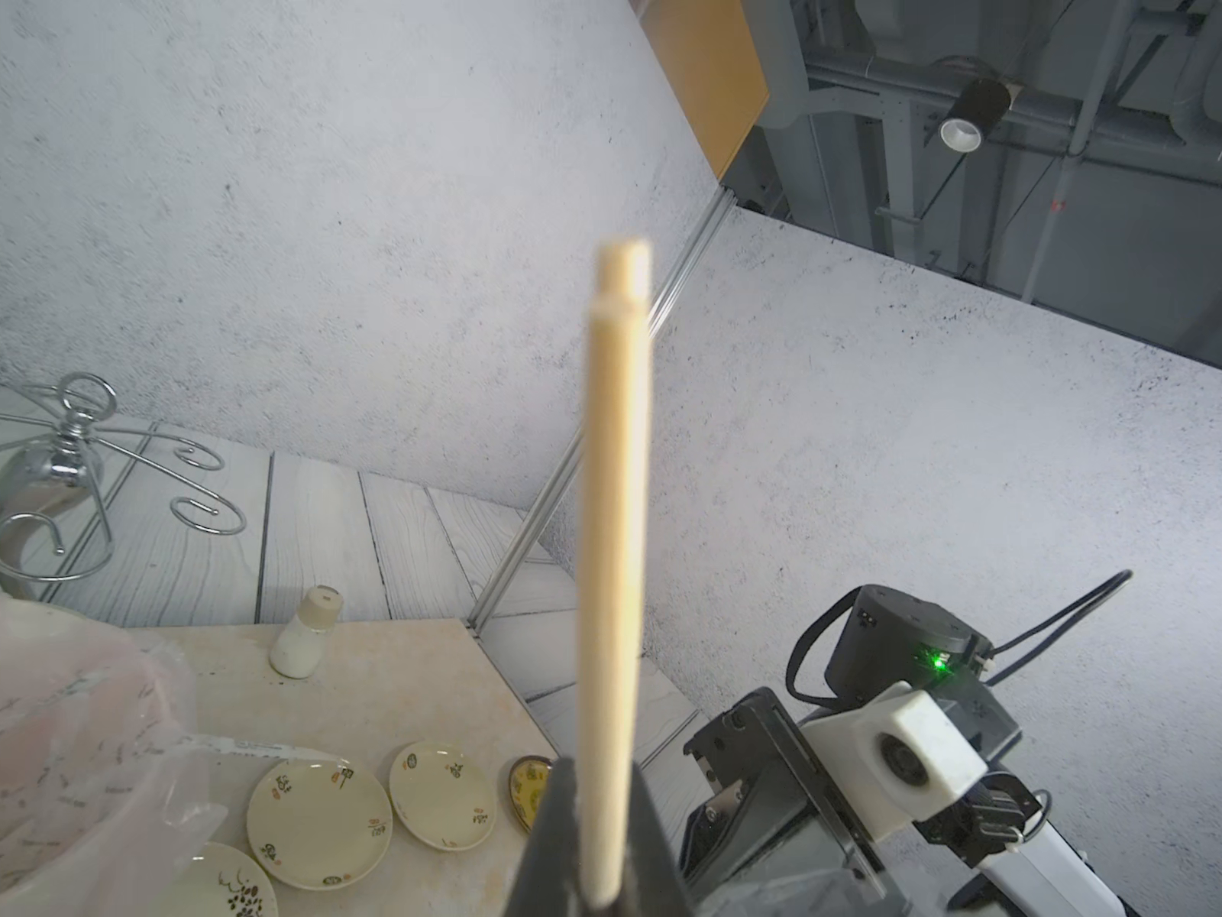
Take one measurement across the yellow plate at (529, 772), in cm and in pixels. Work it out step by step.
Physical size: about 9.2 cm
Edges: (516, 815), (535, 756)
Apparent size = sqrt((535 - 516)^2 + (815 - 756)^2) = 62 px
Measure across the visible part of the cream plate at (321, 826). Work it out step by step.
Physical size: about 14.7 cm
Edges: (247, 825), (392, 825)
Apparent size = 392 - 247 = 145 px
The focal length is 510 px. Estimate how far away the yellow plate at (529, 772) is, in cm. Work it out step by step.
Distance = focal length * physical size / apparent size = 510 * 9.2 / 62 = 75.7 cm
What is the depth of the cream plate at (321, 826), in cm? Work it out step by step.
Distance = focal length * physical size / apparent size = 510 * 14.7 / 145 = 51.7 cm
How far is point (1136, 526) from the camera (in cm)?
59.2
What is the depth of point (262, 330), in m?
0.57
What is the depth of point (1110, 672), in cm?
58.6
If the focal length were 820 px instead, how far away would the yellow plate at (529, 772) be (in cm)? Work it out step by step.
Distance = focal length * physical size / apparent size = 820 * 9.2 / 62 = 121.7 cm
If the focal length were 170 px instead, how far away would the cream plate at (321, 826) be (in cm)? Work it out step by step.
Distance = focal length * physical size / apparent size = 170 * 14.7 / 145 = 17.2 cm
